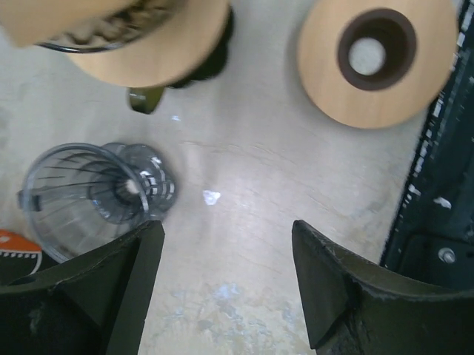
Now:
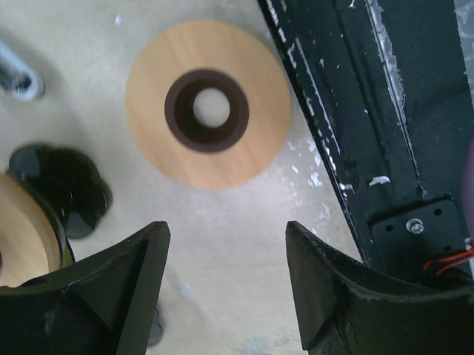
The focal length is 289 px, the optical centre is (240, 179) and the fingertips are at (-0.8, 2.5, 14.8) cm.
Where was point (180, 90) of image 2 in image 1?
[368, 20]
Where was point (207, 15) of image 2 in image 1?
out of view
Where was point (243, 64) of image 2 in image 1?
[432, 33]
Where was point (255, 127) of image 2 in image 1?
[402, 89]
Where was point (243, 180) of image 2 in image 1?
[359, 124]
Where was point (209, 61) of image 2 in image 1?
[411, 14]
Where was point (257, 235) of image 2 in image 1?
[314, 188]
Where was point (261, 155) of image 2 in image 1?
[388, 116]
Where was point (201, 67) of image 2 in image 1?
[402, 14]
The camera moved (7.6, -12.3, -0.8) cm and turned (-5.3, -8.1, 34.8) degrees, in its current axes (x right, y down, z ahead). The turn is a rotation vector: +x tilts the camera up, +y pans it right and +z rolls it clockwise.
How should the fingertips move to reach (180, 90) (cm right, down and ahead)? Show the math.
Same point in image 1: (368, 20)
Lens distortion: small
Without the rotation = (368, 20) rotated by (5.3, 8.1, -34.8) degrees = (288, -89)
Parallax in y = -89 - 90 = -179 px
Pixels from centre = -89 - 179 = -268 px
Depth = (focal length × move down - pixels from centre × move ahead) / parallax = (289 × (-12.3) - (-268) × (-0.8)) / (-179) = (-3554.7 - 214.4) / (-179) = -3769.1 / (-179) = 21.1 cm
Right of the camera = (x - centre x) × depth / focal length = (180 - 240) × 21.1 / 289 = -4.4 cm
Down from the camera = (y - centre y) × depth / focal length = (90 - 179) × 21.1 / 289 = -6.5 cm
Offset = (right, down, depth) - fingertips = (-4.4, -6.5, 21.1) - (-0.8, 2.5, 14.8) = (-3.6, -9.0, 6.3) cm
Would the fingertips close on that exact spot? no
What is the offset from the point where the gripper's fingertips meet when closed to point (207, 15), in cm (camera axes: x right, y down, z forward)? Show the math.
Same point in image 1: out of view, so can't triangulate
Depth by eye ≈ 20.7 cm
Right of the camera ≈ -2.4 cm
Down from the camera ≈ -11.9 cm
Offset = (right, down, depth) - fingertips = (-2.4, -11.9, 20.7) - (-0.8, 2.5, 14.8) = (-1.6, -14.4, 5.9) cm
Would the fingertips close on that exact spot? no
